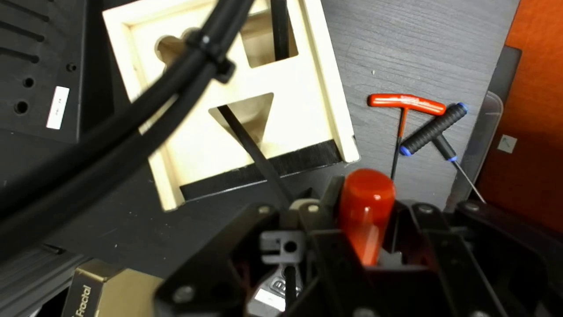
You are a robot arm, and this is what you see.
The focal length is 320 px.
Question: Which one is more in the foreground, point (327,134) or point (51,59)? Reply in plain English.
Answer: That's point (327,134).

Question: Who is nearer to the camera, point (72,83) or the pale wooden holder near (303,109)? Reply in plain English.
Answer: I'd say the pale wooden holder near (303,109).

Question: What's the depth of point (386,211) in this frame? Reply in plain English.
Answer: The depth is 4.9 in.

